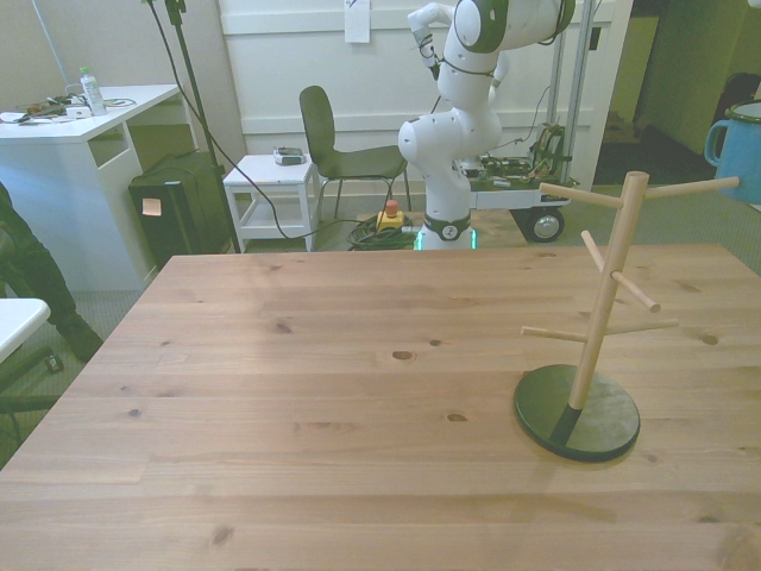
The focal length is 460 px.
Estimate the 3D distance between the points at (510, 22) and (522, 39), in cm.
4.9
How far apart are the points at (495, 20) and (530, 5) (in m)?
0.07
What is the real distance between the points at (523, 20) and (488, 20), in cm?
6.6
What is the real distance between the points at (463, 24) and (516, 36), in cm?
9.1
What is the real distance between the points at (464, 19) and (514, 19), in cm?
7.9
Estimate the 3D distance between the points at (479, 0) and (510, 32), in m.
0.07
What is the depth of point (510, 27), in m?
0.74
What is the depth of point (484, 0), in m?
0.71
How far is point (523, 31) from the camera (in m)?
0.76
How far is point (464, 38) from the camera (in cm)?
76.7
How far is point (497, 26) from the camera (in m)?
0.73
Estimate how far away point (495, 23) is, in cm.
72.5
